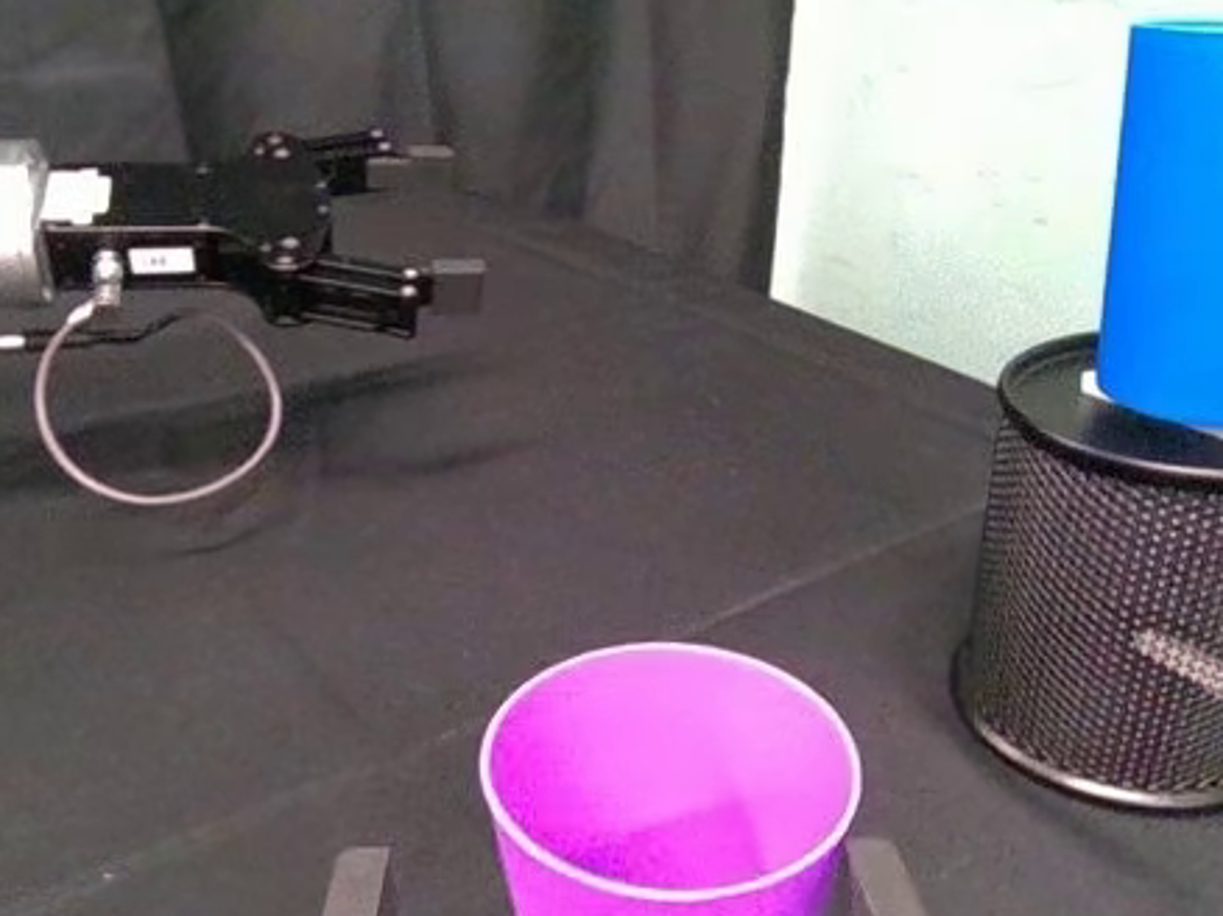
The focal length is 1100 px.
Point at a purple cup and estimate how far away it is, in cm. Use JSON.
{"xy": [668, 786], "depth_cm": 22.8}
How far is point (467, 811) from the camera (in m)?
0.291
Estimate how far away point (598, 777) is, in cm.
22.5
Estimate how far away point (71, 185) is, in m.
0.379
